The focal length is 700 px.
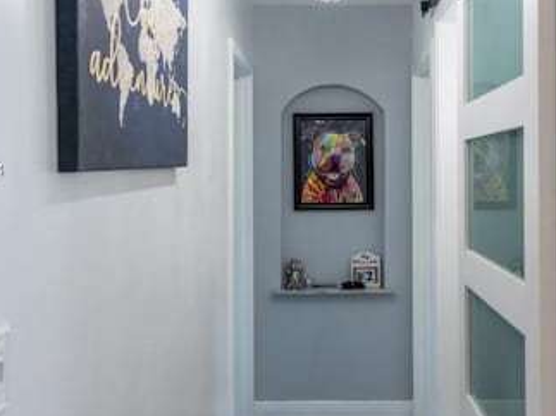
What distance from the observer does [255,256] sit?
3964 millimetres

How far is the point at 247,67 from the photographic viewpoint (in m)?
3.64

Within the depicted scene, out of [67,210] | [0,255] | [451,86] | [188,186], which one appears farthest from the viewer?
[451,86]

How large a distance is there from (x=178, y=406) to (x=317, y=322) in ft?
6.13

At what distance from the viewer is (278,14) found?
3.85 meters

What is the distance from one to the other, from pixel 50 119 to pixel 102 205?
0.31m

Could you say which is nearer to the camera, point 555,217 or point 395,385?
point 555,217

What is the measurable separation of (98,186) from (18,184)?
0.35 meters

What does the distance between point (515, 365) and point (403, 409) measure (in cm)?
246

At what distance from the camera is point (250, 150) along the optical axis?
3.88 meters

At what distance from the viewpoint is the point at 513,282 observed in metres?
1.57

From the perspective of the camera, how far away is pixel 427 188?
3759 millimetres

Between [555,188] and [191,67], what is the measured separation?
1.30 meters

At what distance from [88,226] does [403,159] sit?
8.90 ft

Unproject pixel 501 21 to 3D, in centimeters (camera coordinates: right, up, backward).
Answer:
(55, 46, -167)

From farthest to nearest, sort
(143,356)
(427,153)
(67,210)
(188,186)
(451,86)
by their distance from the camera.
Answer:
(427,153)
(451,86)
(188,186)
(143,356)
(67,210)

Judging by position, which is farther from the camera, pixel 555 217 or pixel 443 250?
pixel 443 250

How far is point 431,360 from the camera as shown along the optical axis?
373 cm

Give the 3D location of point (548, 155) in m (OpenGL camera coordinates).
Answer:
(0.53, 0.10, -1.33)

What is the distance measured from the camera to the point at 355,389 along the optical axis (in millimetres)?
3978

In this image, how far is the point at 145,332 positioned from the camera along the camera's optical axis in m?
1.79

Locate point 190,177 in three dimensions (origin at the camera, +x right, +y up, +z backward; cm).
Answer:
(-28, 10, -231)

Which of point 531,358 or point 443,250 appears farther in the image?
point 443,250
